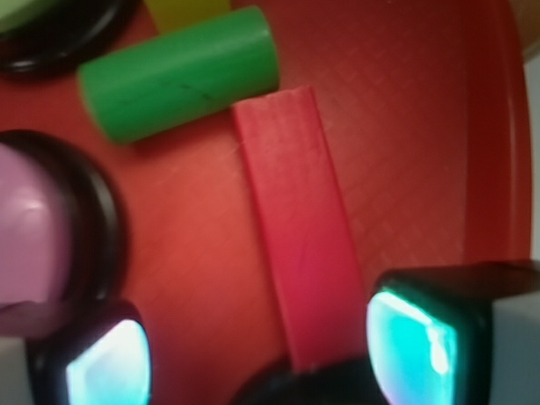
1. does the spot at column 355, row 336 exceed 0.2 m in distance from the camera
No
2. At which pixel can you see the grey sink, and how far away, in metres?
No grey sink in view
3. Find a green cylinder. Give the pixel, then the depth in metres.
column 182, row 74, 0.09 m
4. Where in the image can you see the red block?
column 298, row 241
